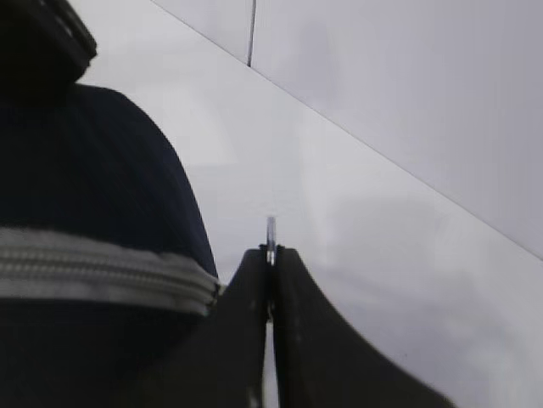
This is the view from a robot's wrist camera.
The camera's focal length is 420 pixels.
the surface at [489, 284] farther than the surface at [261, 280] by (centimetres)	25.8
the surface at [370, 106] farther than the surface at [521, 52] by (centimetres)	12.6
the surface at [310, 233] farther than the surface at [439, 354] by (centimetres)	6.5
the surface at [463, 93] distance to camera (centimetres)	35.6
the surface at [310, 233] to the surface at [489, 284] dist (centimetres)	15.6
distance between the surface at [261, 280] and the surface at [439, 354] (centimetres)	26.6
